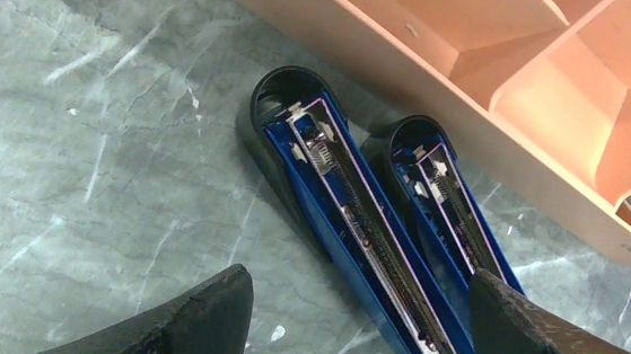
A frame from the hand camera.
Does reaching the orange organizer at (599, 64) mean moving the hand left or right? -> right
Please find the distance between the blue stapler at (401, 242) and the gripper's fingertips. -> 1.1 inches
Estimate the camera's range to the orange organizer at (599, 64). -> 8.1 inches
